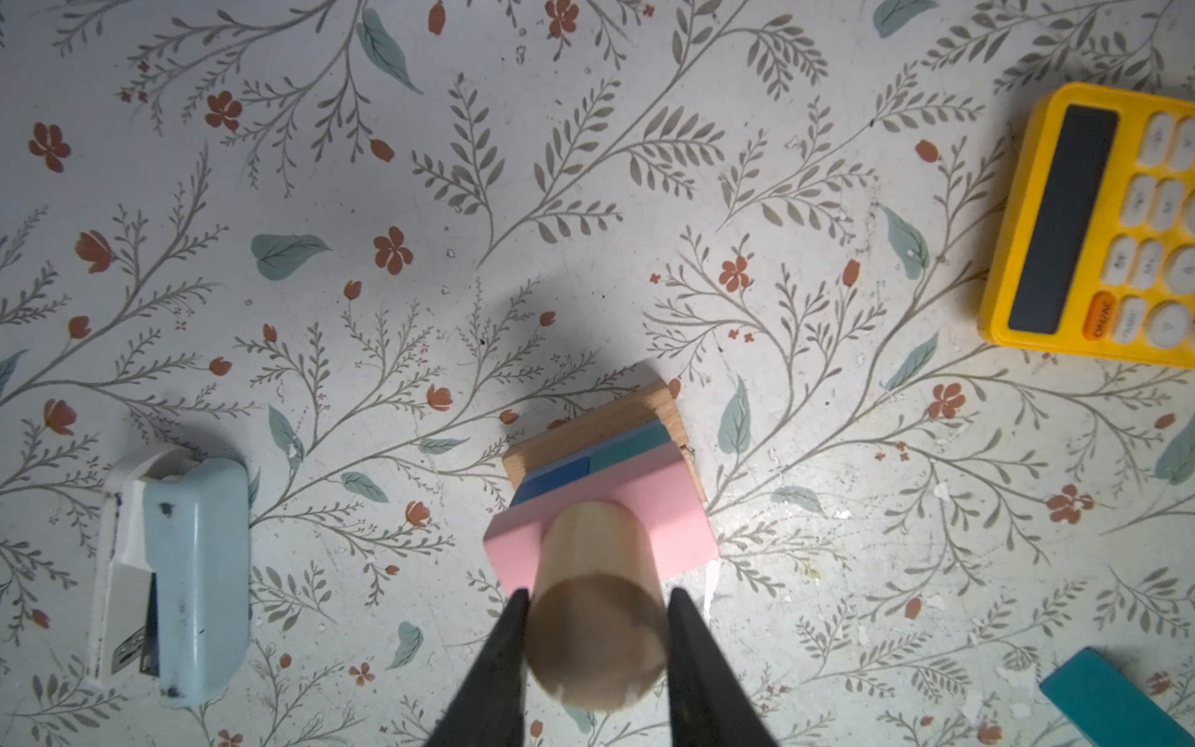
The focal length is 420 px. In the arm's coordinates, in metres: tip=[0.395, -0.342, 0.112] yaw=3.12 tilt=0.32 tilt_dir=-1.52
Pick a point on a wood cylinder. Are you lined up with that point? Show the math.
Wood cylinder: at (595, 621)
Where the gripper would land: (594, 616)
Error right in the picture ~ 0.000 m
Error up in the picture ~ 0.008 m
Picture right, in the arm's axes = (cos(yaw), sin(yaw)) = (cos(3.12), sin(3.12)) = (-1.000, 0.022)
Picture up, in the arm's axes = (-sin(yaw), cos(yaw)) = (-0.022, -1.000)
Move = error right * picture right + error up * picture up = 0.000 * (-1.000, 0.022) + 0.008 * (-0.022, -1.000) = (0.000, -0.008) m
Goal = tip + move = (0.395, -0.342) + (0.000, -0.008) = (0.395, -0.350) m
Distance to move = sqrt(0.000**2 + (-0.008)**2) = 0.008 m
Lined up (within 0.02 m)? 0.008 < 0.02, so yes
